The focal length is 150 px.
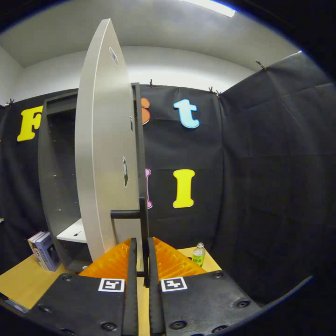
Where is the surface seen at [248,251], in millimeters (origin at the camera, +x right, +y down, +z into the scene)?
(603, 649, 820)

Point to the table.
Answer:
(21,282)

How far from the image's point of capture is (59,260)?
0.533 metres

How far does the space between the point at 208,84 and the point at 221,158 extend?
2.573 feet

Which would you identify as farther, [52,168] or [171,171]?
[171,171]

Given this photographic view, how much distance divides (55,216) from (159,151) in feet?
2.555

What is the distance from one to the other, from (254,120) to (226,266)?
4.185 feet

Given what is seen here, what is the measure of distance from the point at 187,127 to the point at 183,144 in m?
0.153

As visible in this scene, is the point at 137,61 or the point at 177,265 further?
the point at 137,61

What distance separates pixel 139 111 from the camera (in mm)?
441

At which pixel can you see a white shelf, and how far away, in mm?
[73, 232], 479 mm

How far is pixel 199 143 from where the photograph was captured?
1105mm

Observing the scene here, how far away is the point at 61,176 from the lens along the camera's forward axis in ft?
1.757

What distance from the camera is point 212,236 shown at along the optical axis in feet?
3.693

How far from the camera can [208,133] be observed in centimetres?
112.7

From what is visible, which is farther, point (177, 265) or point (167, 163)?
point (167, 163)

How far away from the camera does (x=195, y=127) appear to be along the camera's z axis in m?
1.091

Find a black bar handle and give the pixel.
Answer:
[143,219]

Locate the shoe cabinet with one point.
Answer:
(56, 177)

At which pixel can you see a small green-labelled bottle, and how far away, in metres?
(198, 254), 0.603 metres

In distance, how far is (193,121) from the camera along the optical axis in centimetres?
108.5

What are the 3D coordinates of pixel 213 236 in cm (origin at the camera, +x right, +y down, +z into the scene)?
(40.5, 63.6, 112.9)
